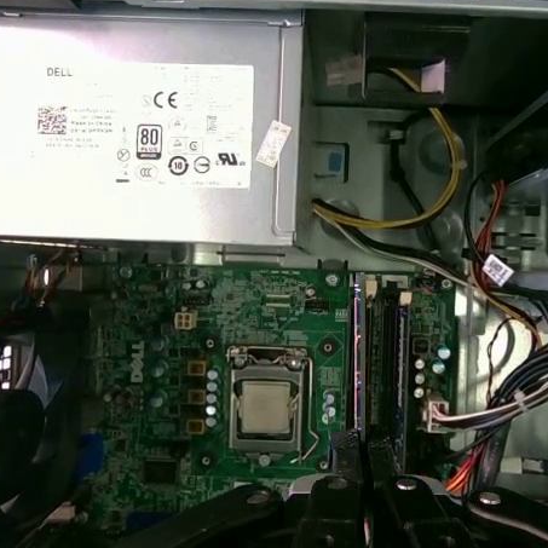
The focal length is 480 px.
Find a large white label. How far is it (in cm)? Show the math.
Pixel: (148, 125)
Edges: (29, 122), (251, 127)
Apparent span = √((251 − 29)² + (127 − 122)²) = 222 px
Actual span ≈ 7.7 cm
Depth = focal length × actual span / apparent span = 480 × 7.7 / 222 = 16.6 cm
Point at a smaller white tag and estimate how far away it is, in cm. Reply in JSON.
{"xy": [271, 142], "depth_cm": 16.4}
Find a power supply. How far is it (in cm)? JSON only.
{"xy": [21, 196], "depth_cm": 16.5}
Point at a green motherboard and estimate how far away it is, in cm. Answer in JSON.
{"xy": [155, 356], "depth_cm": 30.4}
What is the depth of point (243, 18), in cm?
16.4
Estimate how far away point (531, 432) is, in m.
0.321
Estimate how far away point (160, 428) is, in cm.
30.3
